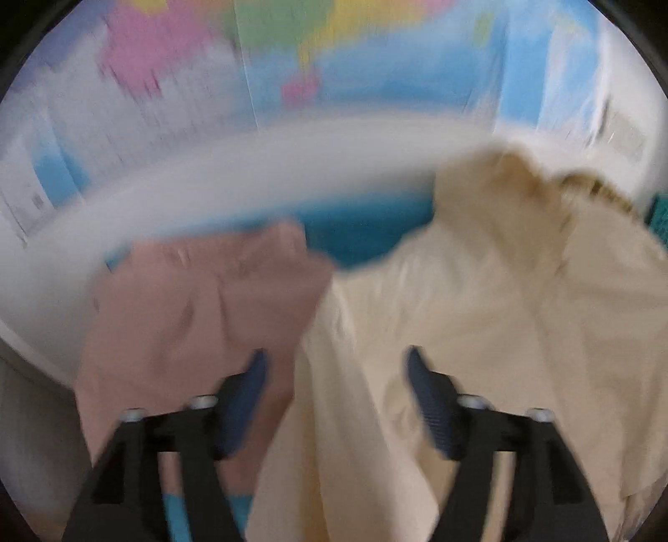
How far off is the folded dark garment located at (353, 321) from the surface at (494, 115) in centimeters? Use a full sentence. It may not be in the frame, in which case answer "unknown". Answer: unknown
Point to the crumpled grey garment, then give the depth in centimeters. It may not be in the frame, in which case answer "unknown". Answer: unknown
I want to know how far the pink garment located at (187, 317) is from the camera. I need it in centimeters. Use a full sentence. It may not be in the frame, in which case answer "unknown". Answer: From the viewpoint of this photo, the pink garment located at (187, 317) is 17.2 centimetres away.
